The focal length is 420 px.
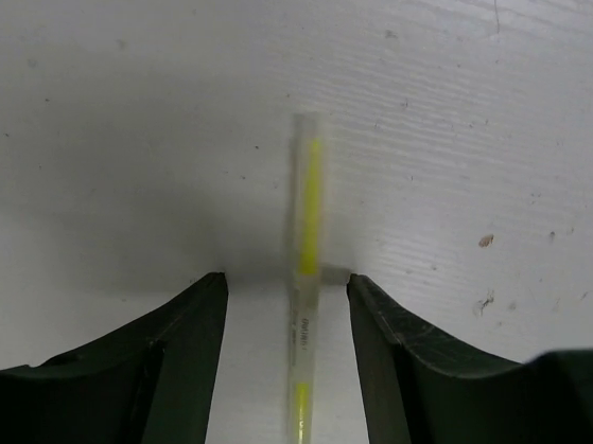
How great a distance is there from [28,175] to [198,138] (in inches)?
2.19

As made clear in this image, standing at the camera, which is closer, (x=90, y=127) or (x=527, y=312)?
(x=90, y=127)

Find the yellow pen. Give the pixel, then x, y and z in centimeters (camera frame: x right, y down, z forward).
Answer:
[310,199], at (0.5, -0.7, 13.7)

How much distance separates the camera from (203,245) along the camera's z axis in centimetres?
14.2

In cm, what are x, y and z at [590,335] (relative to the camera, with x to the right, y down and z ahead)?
(11.9, 4.6, 16.2)

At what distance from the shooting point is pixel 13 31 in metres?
0.116

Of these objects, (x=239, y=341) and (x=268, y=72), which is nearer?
(x=268, y=72)

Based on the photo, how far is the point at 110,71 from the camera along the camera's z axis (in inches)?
4.76

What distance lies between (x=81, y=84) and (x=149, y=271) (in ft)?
0.206

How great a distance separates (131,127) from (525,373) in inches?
4.81

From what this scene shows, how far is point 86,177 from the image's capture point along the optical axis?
13.2cm

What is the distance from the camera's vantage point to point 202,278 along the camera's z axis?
0.137 meters

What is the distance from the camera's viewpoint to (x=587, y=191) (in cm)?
13.9

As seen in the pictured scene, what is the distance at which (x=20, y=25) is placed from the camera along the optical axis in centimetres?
11.6

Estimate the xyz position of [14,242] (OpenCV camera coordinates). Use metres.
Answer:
(-0.095, 0.007, 0.139)

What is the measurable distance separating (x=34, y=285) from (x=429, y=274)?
140mm

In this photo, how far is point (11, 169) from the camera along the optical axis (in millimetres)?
130

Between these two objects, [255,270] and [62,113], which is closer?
[62,113]
